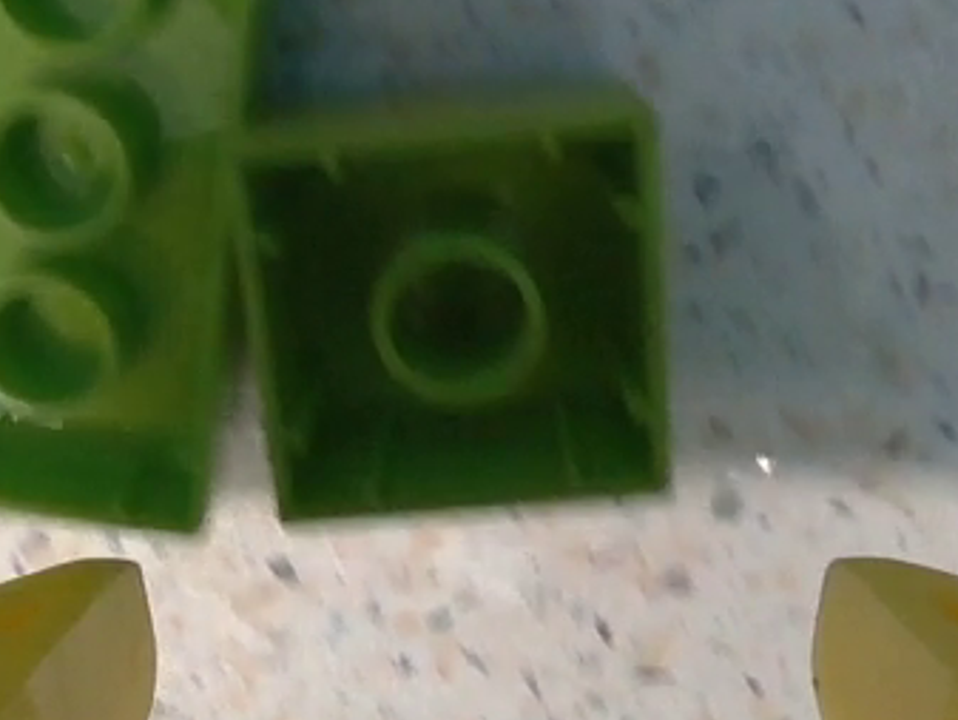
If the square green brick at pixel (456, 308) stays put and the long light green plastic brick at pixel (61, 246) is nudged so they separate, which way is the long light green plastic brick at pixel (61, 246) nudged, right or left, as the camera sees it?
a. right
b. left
b.
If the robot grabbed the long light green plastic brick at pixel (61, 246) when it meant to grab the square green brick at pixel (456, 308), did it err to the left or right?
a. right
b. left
b.
